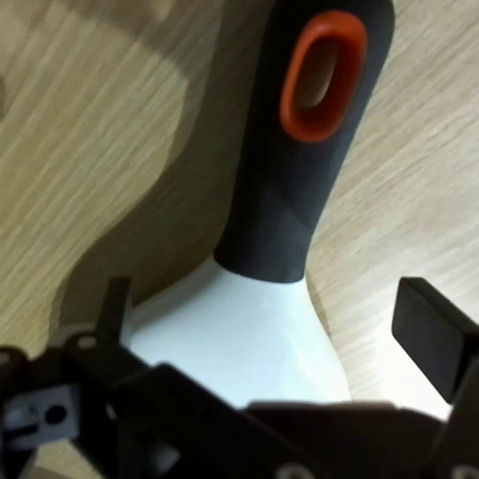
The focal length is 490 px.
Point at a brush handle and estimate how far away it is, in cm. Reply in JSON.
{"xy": [291, 160], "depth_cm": 16.1}
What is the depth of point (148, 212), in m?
0.217
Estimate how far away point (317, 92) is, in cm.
15.7
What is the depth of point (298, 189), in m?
0.166
